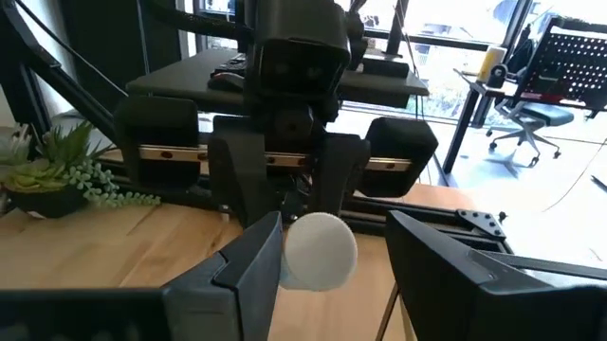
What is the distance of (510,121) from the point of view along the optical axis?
3027mm

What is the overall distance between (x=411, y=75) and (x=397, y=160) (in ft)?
2.264

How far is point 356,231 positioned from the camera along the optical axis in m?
0.477

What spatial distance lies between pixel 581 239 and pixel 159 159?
2.521m

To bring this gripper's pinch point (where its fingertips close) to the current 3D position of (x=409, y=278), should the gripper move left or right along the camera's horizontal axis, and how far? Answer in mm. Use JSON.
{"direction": "right", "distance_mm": 18}

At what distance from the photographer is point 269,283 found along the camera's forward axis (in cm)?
8.3

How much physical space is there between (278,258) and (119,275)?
366 millimetres

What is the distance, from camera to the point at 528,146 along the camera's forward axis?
304.4 cm

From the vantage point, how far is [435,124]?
11.032 ft

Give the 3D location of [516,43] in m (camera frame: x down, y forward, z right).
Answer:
(-1.283, 3.048, 2.078)

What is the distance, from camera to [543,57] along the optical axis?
1.633 m

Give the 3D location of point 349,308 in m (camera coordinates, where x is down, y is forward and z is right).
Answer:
(0.162, 0.360, 0.047)

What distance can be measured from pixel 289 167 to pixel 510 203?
8.114 ft

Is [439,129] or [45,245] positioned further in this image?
[439,129]

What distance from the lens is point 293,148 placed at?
7.48 inches

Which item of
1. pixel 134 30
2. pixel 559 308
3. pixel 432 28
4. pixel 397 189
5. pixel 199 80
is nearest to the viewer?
pixel 559 308

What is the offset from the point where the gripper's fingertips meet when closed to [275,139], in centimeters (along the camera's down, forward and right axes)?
(-3.7, 7.5, -3.1)

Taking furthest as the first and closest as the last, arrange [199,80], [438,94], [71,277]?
1. [438,94]
2. [199,80]
3. [71,277]

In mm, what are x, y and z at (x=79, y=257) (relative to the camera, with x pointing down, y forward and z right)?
(110, 384, -291)

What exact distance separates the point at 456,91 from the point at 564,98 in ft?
5.503

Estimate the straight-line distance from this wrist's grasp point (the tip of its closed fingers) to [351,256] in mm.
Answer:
13

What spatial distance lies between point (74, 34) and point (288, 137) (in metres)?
3.138

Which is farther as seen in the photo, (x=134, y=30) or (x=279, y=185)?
(x=134, y=30)

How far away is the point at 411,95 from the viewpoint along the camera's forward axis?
0.745m

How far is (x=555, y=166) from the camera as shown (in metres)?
2.800

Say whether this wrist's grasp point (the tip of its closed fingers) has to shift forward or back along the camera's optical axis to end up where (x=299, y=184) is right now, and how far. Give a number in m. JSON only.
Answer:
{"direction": "forward", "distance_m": 0.088}

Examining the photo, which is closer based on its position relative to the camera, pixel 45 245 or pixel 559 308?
pixel 559 308
